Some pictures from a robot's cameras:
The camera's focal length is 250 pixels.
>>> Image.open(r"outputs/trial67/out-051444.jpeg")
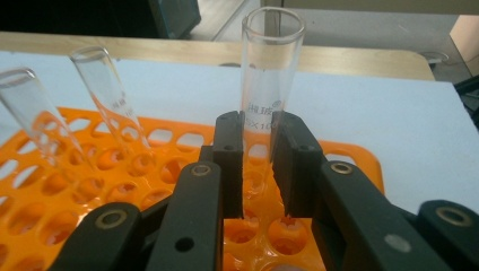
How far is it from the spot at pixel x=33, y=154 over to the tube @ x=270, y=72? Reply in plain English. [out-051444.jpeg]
Straight-line distance, the spot at pixel x=33, y=154 to the tube @ x=270, y=72: 7.0 inches.
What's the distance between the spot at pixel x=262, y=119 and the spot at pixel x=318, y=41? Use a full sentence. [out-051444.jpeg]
The distance separating the spot at pixel x=262, y=119 and the spot at pixel x=318, y=41 is roughly 72.0 inches.
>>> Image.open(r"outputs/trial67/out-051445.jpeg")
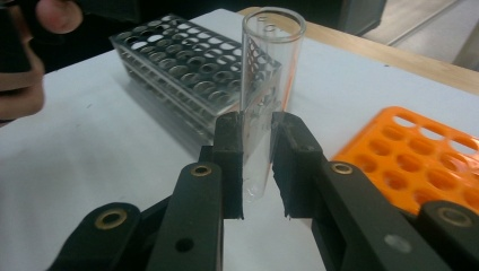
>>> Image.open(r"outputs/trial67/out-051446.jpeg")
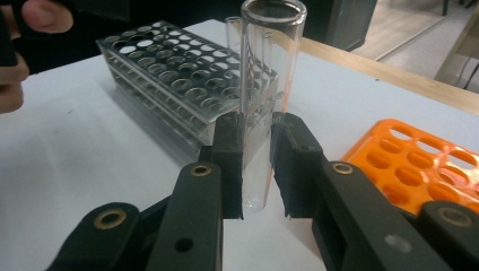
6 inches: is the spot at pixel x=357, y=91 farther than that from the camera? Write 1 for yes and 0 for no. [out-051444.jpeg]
1
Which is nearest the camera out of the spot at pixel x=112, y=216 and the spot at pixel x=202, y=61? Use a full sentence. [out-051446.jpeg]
Of the spot at pixel x=112, y=216 and the spot at pixel x=202, y=61, the one in front from the camera's view is the spot at pixel x=112, y=216.
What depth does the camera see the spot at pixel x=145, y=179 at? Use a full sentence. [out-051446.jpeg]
From the lens, the spot at pixel x=145, y=179 is about 9.6 inches away.
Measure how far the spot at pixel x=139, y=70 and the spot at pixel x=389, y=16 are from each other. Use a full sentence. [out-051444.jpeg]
The distance from the spot at pixel x=139, y=70 to the spot at pixel x=389, y=16 is 86.4 inches.
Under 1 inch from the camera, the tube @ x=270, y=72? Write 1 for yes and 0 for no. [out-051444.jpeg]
0
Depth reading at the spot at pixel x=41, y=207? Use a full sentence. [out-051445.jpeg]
By my estimate, the spot at pixel x=41, y=207 is 9.4 inches from the camera.
